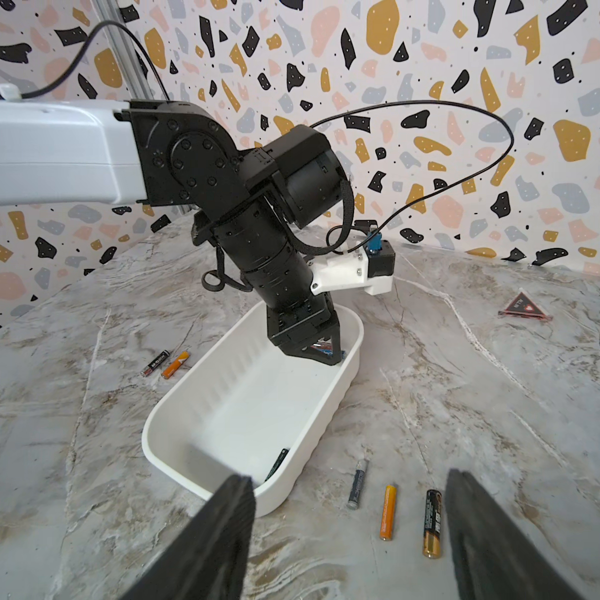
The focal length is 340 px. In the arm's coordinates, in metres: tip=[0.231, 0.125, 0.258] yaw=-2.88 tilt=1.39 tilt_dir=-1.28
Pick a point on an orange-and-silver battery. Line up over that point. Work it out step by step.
Orange-and-silver battery: at (433, 496)
Where the gripper would land: below the image
Error right in the image ≈ 0.051 m
Error up in the image ≈ 0.101 m
Image right, in the arm's axes = (cos(yaw), sin(yaw)) = (cos(-2.88), sin(-2.88)) = (-0.966, -0.259)
Image up, in the arm's axes = (-sin(yaw), cos(yaw)) = (0.259, -0.966)
Move = error right × image right + error up × image up = 0.051 × (-0.966, -0.259) + 0.101 × (0.259, -0.966) = (-0.023, -0.111) m
New position = tip + move = (0.231, 0.125) + (-0.023, -0.111) = (0.208, 0.014) m
Distance to move = √((-0.023)² + (-0.111)²) = 0.113 m
Lined up to begin with (within 0.02 m)? 0.113 ≥ 0.02, so no
